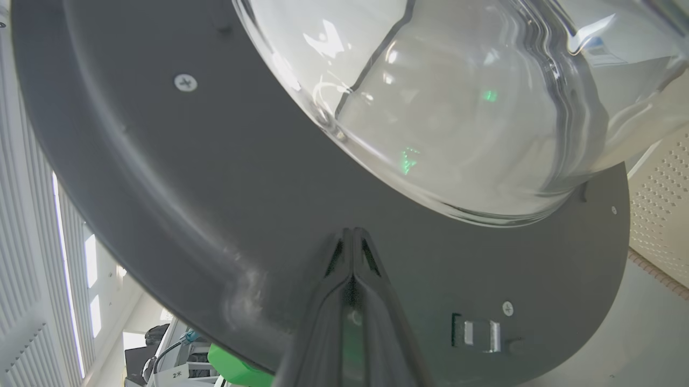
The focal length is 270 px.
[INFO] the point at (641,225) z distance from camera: 41.8 centimetres
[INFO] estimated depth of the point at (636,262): 41.0 centimetres
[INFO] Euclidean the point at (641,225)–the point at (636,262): 6.3 centimetres
